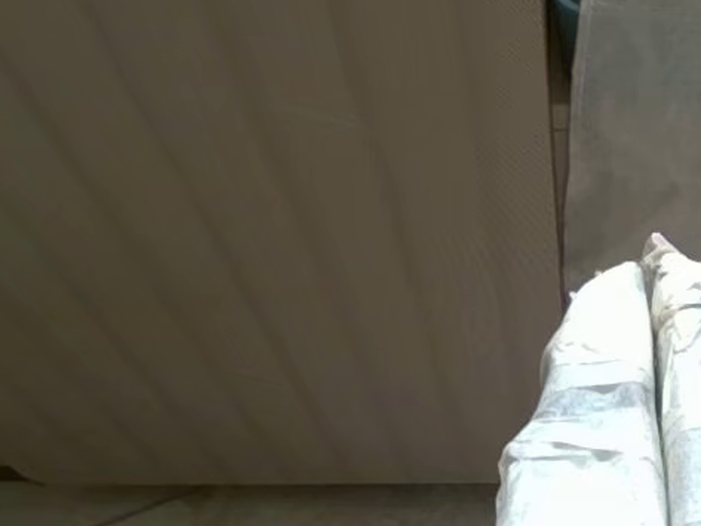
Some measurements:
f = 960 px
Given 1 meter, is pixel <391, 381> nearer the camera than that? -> Yep
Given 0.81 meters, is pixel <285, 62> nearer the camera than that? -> Yep
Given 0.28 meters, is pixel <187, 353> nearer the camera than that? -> Nope
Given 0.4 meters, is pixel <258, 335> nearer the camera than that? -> Nope
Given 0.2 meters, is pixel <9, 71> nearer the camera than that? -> Nope
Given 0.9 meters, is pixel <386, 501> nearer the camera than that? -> Yep
